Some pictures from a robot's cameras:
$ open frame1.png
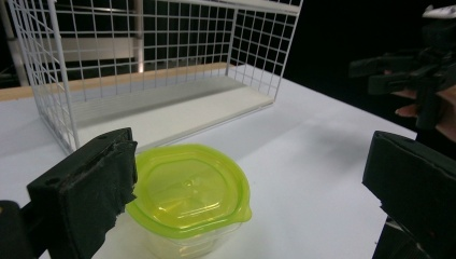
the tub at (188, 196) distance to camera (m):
0.185
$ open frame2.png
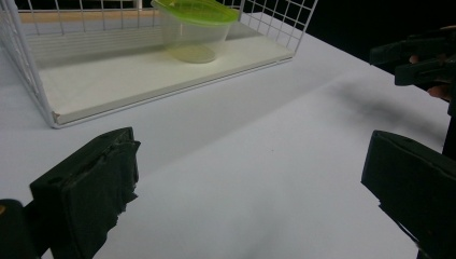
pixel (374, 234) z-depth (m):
0.193
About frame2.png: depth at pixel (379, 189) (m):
0.084
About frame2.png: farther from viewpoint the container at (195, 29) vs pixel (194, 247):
container at (195, 29)
